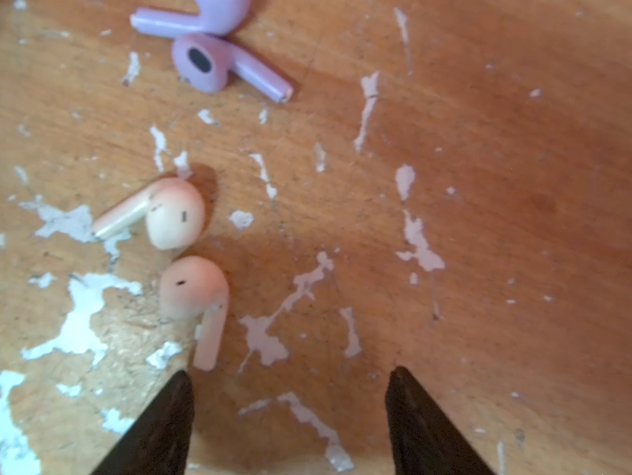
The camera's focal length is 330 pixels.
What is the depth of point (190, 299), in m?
0.09
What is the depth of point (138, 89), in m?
0.10
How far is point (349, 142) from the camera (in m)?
0.10
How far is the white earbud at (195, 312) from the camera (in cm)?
9.4
